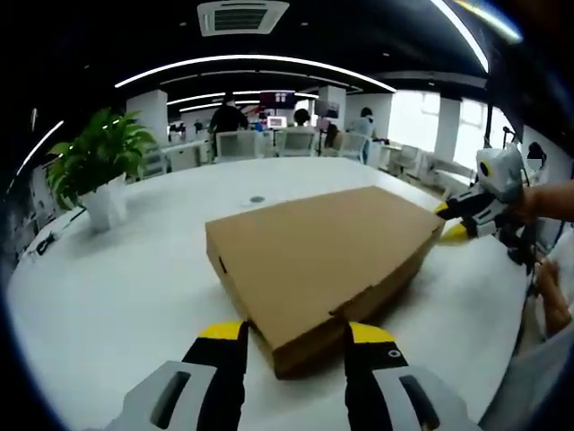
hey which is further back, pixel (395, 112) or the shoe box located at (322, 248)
Pixel (395, 112).
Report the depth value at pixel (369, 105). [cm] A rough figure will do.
439 cm.
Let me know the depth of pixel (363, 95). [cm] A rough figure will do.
444 cm.
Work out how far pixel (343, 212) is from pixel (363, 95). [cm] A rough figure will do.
636 cm.
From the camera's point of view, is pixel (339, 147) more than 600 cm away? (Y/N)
N.
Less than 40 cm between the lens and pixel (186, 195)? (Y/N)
N.
